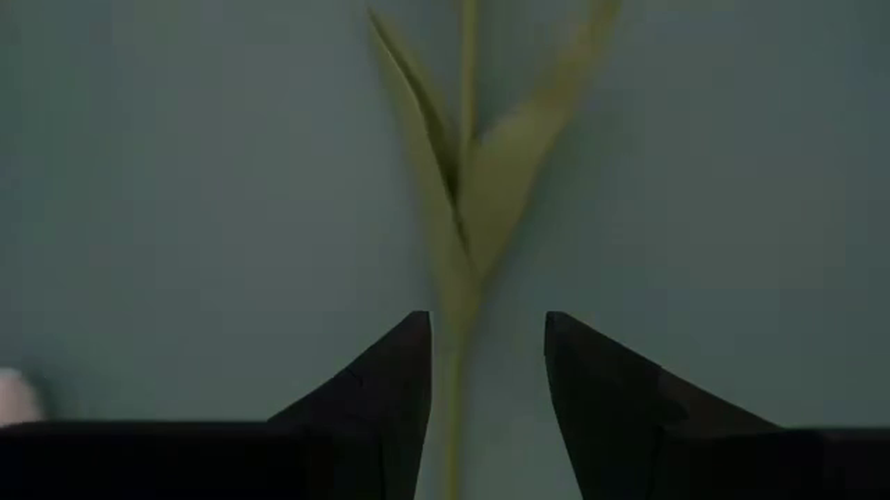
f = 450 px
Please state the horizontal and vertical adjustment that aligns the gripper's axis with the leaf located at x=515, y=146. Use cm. right: 0.8 cm, up: 3.9 cm
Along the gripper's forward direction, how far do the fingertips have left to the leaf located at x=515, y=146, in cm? 3.3 cm
